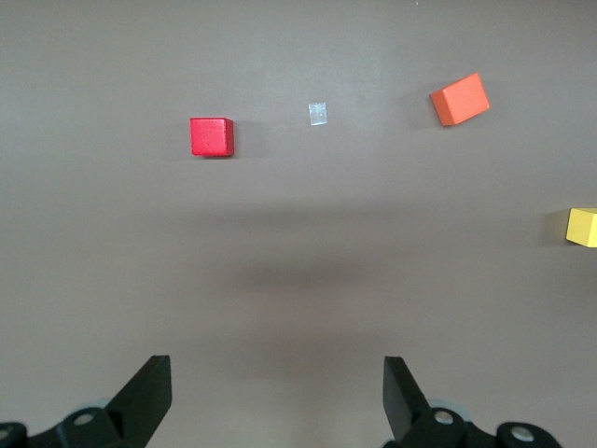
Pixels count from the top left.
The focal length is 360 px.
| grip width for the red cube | 0.061 metres |
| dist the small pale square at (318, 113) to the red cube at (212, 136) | 0.155 metres |
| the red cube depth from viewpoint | 0.483 metres |
